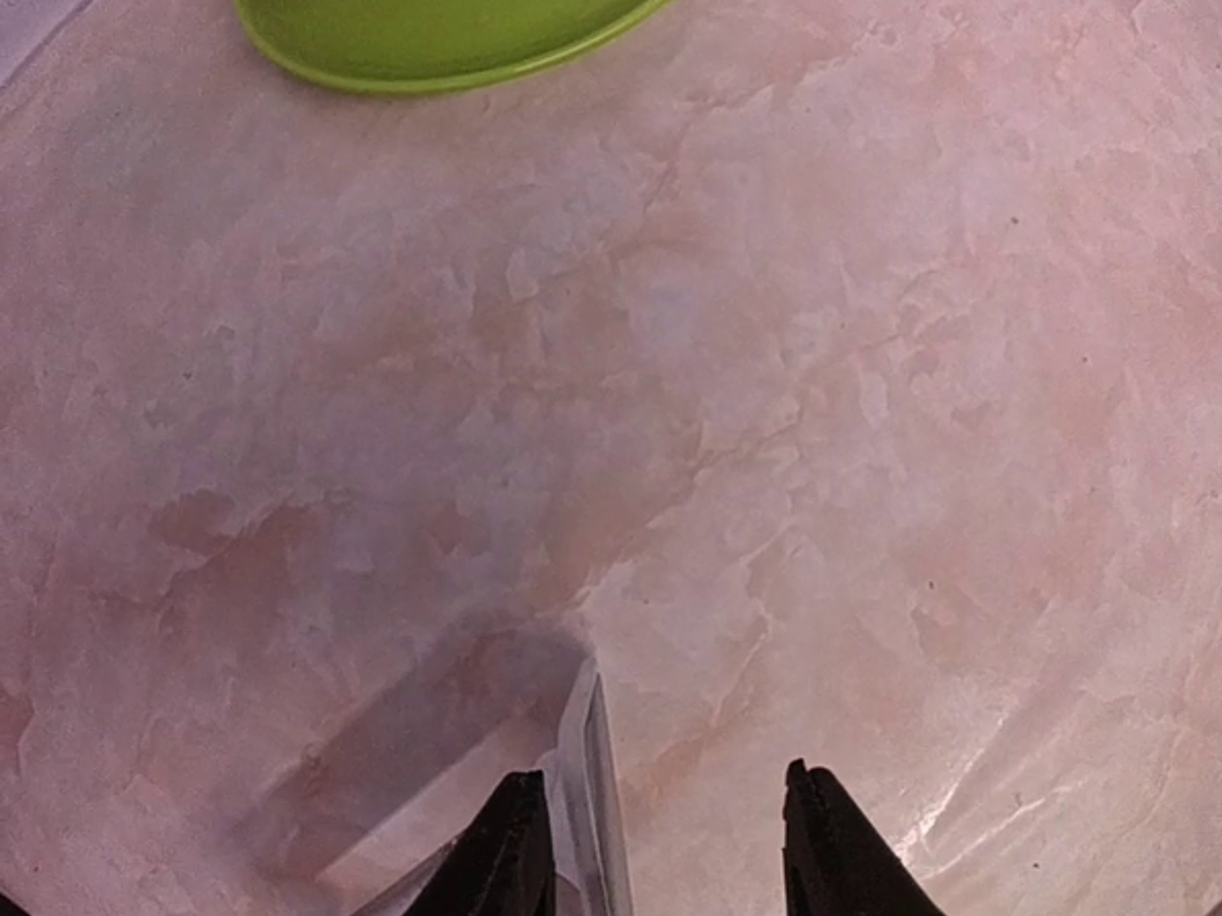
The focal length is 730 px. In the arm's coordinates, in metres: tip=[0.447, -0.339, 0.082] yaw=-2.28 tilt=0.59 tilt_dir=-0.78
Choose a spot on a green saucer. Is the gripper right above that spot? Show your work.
Green saucer: pixel (473, 19)
Spot straight below the gripper: (653, 698)
Error right in the image ~ -0.047 m
Error up in the image ~ 0.179 m
Image right, in the arm's axes = (cos(yaw), sin(yaw)) = (cos(-2.28), sin(-2.28)) = (-0.651, -0.759)
Image up, in the arm's axes = (-sin(yaw), cos(yaw)) = (0.759, -0.651)
Move = error right * image right + error up * image up = -0.047 * (-0.651, -0.759) + 0.179 * (0.759, -0.651) = (0.166, -0.081) m
Goal = tip + move = (0.447, -0.339) + (0.166, -0.081) = (0.613, -0.420) m
Length of the move = sqrt(0.166**2 + (-0.081)**2) = 0.185 m
Lined up (within 0.02 m)? 0.185 >= 0.02, so no
